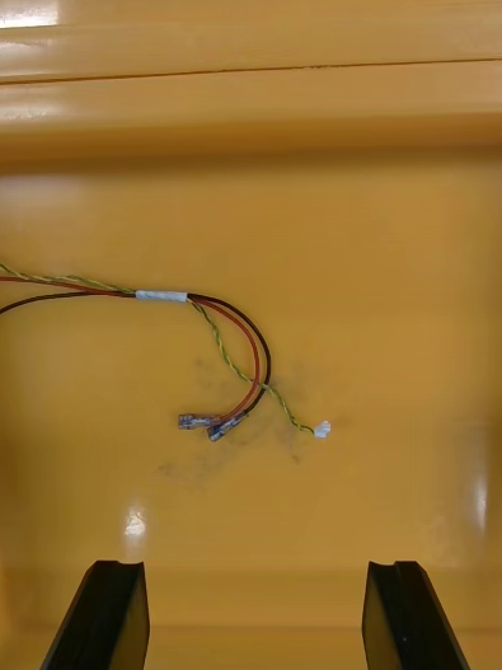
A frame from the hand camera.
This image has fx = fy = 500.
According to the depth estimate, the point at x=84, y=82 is 0.156m from the camera.
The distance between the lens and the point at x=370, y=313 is 0.236m.
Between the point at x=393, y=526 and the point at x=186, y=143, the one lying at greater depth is the point at x=393, y=526.
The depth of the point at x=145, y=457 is 0.264m.
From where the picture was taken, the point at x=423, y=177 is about 0.218m away.
